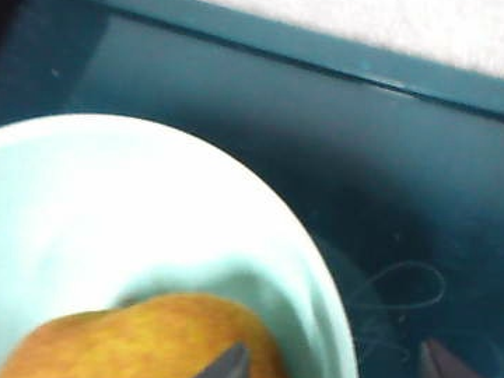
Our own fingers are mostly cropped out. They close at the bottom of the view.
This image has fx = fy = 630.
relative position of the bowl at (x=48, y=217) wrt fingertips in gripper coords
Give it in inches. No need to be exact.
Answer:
Head 3 inches to the left, 1 inch up and 2 inches forward.
